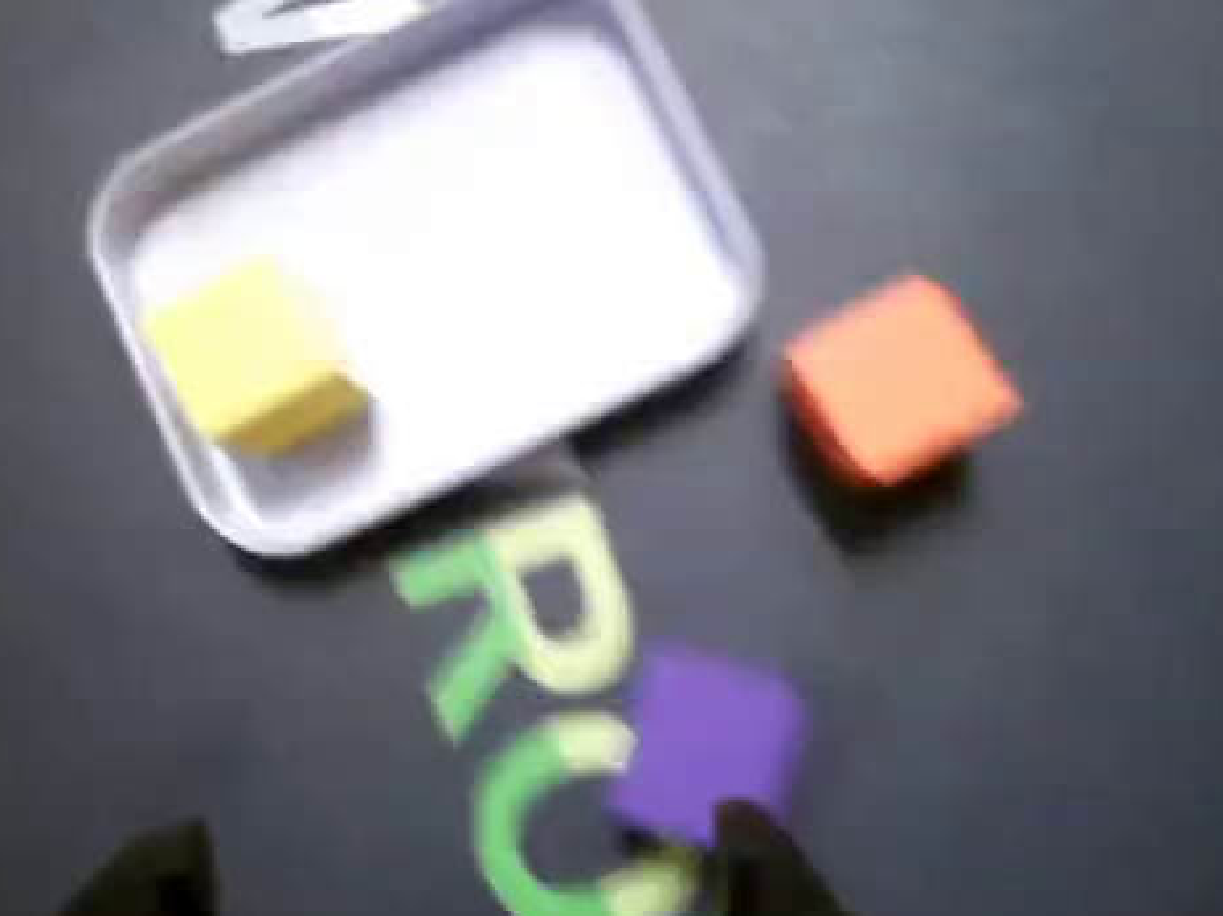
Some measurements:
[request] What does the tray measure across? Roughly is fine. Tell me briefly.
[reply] 122 millimeters, roughly.
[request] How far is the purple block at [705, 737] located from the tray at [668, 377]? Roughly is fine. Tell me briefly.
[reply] The distance is about 67 millimeters.
